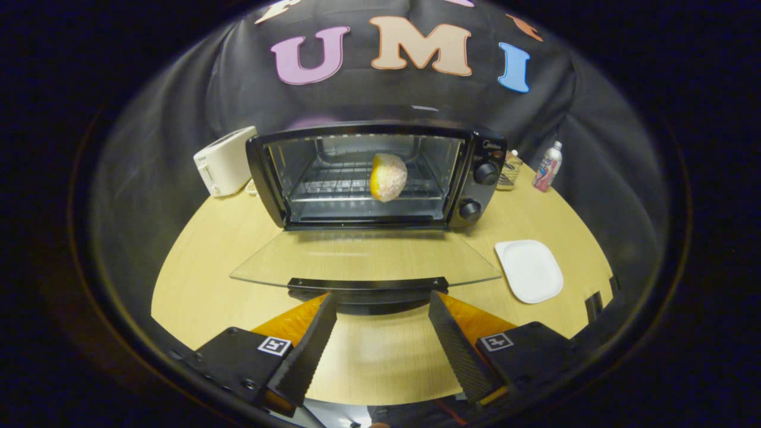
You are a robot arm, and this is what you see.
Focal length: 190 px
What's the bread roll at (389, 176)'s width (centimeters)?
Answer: Maybe 4.7 centimeters.
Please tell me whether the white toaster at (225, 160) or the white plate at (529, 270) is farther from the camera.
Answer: the white toaster
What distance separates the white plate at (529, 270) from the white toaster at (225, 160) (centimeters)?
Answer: They're about 71.3 centimeters apart.
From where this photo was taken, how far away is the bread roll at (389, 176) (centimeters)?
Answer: It's roughly 23.9 centimeters from the lens.
